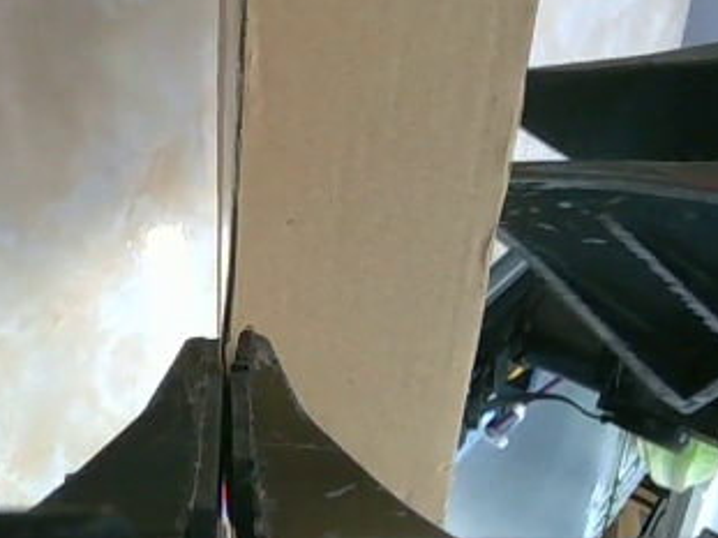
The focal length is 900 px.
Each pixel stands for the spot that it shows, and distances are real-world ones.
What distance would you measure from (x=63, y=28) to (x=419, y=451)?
151mm

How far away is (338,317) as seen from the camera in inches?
7.48

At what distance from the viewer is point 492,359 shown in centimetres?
59.7

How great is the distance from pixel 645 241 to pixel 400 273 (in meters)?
0.073

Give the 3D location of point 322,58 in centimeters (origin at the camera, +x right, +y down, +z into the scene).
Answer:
(-0.7, -3.7, 16.0)

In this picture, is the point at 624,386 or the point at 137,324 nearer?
the point at 137,324

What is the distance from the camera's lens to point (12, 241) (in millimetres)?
258

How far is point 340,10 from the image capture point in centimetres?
15.6

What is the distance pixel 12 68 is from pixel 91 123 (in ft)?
0.116

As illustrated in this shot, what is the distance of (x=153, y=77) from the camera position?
0.929ft

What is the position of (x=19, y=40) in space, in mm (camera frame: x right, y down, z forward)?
(-93, -63, 236)

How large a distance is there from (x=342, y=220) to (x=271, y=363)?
0.056 meters

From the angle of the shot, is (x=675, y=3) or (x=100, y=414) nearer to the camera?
(x=100, y=414)

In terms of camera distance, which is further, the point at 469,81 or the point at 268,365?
the point at 469,81

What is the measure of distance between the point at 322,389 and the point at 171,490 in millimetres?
114

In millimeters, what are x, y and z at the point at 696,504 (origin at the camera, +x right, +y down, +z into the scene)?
(529, 374, 1534)

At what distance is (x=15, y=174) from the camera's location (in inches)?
9.86

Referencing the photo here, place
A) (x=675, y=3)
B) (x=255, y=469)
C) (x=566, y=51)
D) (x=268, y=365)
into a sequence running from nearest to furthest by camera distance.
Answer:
(x=255, y=469)
(x=268, y=365)
(x=566, y=51)
(x=675, y=3)

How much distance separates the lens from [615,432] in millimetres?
1033

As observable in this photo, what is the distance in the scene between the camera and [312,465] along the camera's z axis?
92mm

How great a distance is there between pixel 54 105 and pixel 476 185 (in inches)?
5.27

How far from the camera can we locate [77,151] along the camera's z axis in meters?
0.267

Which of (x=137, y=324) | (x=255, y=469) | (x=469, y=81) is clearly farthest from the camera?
(x=137, y=324)
